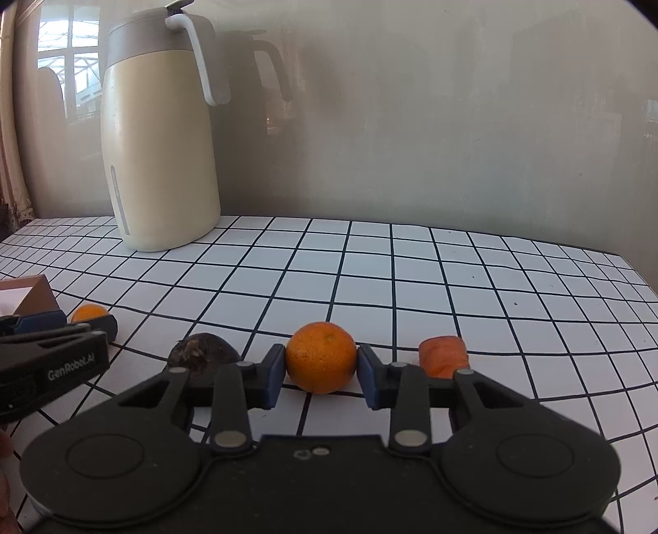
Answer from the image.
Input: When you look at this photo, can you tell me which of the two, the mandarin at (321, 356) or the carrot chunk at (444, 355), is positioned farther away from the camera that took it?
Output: carrot chunk
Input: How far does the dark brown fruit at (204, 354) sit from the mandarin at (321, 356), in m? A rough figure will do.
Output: 0.07
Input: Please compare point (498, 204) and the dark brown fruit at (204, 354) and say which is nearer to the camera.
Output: dark brown fruit at (204, 354)
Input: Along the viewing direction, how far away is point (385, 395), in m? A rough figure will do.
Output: 0.10
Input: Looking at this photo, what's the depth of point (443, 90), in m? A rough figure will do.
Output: 0.29
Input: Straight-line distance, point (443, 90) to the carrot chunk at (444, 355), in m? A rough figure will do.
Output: 0.30
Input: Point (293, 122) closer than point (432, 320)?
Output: No.
